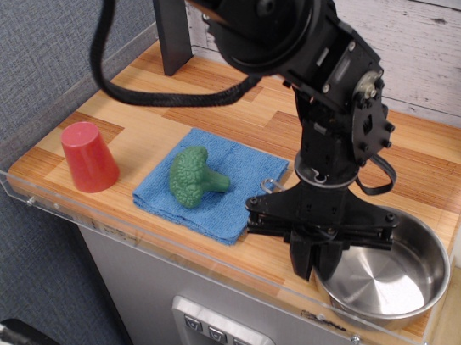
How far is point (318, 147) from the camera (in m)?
0.298
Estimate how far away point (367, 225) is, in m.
0.340
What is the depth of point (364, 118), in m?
0.272
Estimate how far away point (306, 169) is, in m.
0.312
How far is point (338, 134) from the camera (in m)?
0.284
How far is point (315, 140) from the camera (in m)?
0.297
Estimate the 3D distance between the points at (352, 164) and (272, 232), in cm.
8.6
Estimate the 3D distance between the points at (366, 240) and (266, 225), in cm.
7.0
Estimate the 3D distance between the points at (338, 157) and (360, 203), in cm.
7.3
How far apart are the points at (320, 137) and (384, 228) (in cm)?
8.9
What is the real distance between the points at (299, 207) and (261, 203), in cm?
2.6
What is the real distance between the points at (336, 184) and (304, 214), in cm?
4.3
